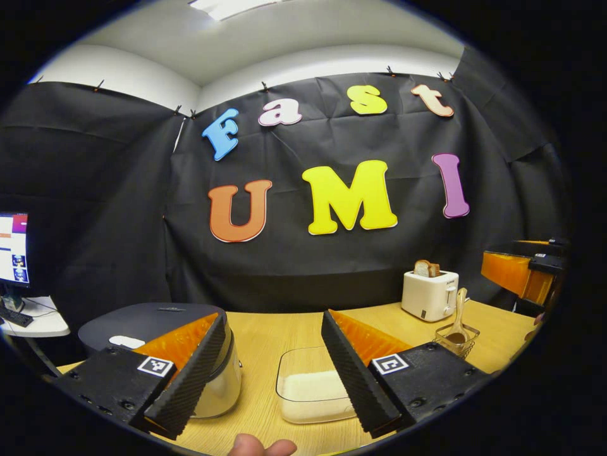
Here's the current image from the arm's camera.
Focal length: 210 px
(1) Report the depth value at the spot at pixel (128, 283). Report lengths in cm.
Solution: Somewhere near 61.4 centimetres.
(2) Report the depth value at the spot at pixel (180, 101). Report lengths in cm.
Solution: Somewhere near 118.3 centimetres.
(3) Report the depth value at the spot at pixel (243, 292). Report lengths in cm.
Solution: Somewhere near 73.4 centimetres.
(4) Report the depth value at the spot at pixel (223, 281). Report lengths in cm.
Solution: Somewhere near 75.1 centimetres.
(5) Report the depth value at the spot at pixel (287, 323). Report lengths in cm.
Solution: Somewhere near 60.1 centimetres.
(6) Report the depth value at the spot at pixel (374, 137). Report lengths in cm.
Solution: Somewhere near 67.4 centimetres.
